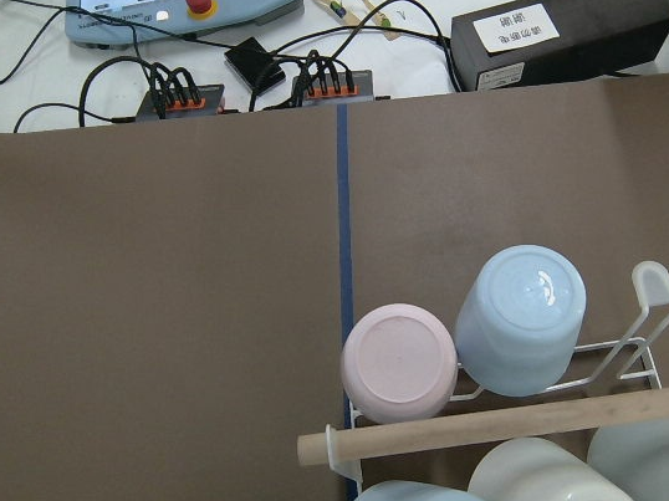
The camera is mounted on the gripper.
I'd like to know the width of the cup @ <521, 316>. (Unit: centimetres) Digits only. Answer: 6.3
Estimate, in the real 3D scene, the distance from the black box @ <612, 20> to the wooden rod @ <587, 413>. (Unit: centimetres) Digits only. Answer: 50.0
